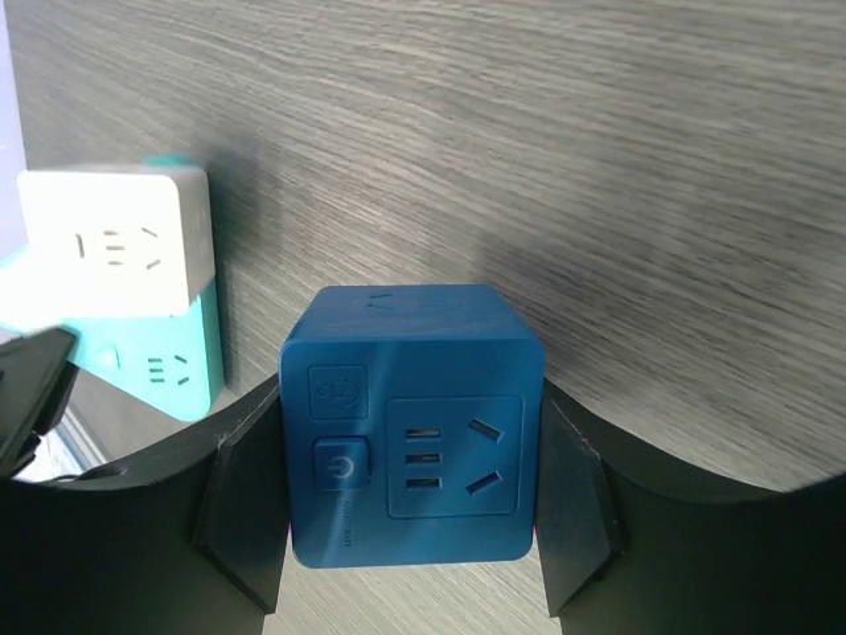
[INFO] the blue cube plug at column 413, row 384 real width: 5.6 cm
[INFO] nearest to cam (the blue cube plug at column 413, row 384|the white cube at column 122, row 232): the blue cube plug
